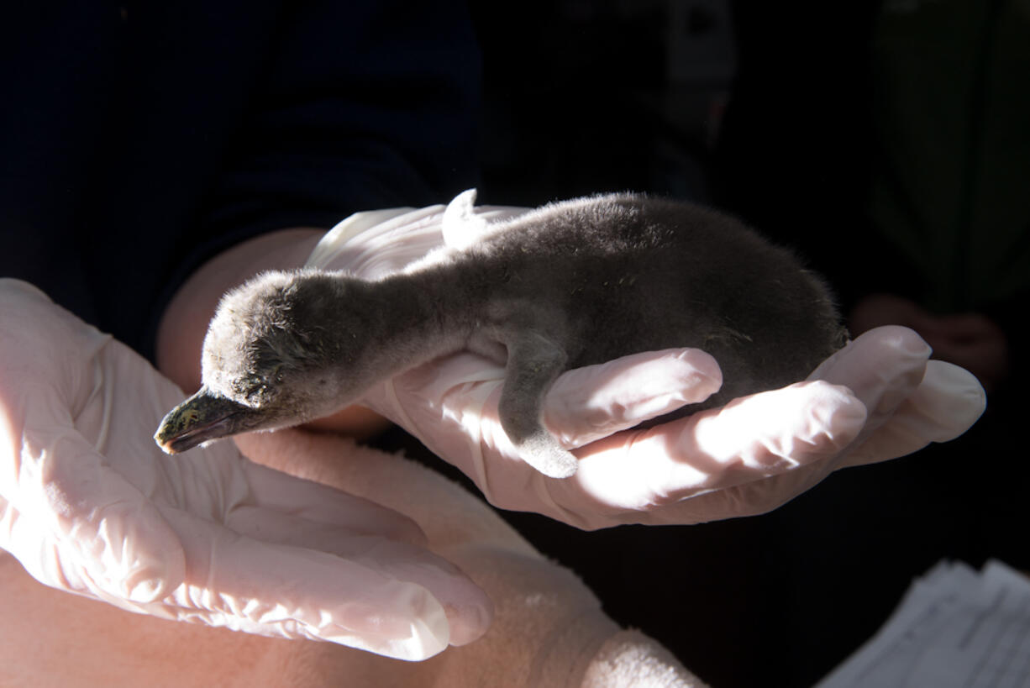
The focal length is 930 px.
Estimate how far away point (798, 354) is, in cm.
26.4
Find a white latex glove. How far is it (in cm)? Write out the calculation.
Location: (643, 388)
Edges: (314, 265), (958, 435)
Apparent size = √((958 - 314)² + (435 - 265)²) = 666 px
True size ≈ 18.5 cm
Depth = focal length × true size / apparent size = 930 × 18.5 / 666 = 25.8 cm
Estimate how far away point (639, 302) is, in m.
0.266
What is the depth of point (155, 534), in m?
0.260
